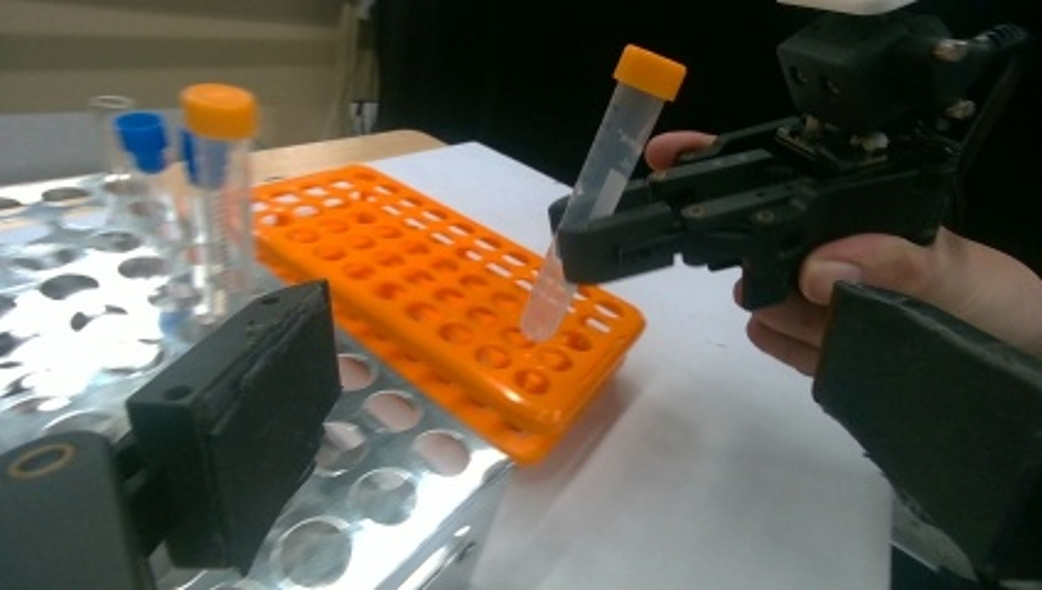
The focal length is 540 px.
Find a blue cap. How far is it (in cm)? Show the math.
Pixel: (138, 126)
Edge pixels: (140, 114), (140, 168)
Size in the image = 168 − 114 = 54 px
Actual size ≈ 2.0 cm
Depth = focal length × actual size ÷ size in the image = 540 × 2.0 ÷ 54 = 20.0 cm
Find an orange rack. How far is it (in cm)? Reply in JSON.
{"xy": [428, 276], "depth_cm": 30.1}
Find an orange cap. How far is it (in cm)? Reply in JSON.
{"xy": [219, 104], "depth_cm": 16.5}
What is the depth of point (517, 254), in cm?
34.6
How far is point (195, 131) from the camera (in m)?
0.17
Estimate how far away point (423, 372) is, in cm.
26.9
